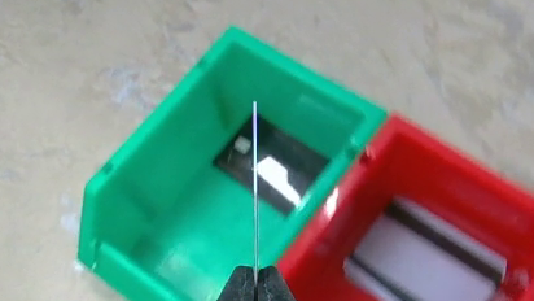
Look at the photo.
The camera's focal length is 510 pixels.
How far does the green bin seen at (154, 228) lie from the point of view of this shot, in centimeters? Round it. 37 centimeters.
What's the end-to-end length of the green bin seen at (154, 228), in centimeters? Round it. 18 centimeters.
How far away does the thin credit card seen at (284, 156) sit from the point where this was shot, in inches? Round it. 15 inches.
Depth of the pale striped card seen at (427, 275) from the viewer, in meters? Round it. 0.33 meters.
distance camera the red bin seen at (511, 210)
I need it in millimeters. 278 millimeters.
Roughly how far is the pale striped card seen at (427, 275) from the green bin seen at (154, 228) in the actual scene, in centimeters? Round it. 19 centimeters.
